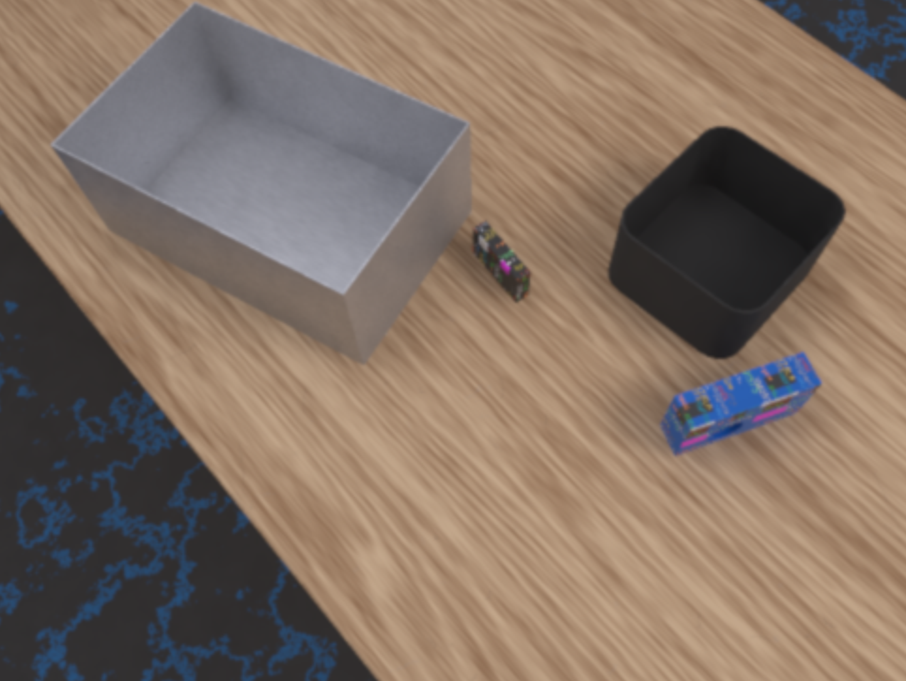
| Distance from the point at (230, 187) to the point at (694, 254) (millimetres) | 463 |
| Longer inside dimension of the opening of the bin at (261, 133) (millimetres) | 294 |
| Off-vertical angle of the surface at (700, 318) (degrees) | 0 |
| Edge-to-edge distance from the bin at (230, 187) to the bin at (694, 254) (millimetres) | 146 |
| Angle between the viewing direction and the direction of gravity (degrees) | 28 |
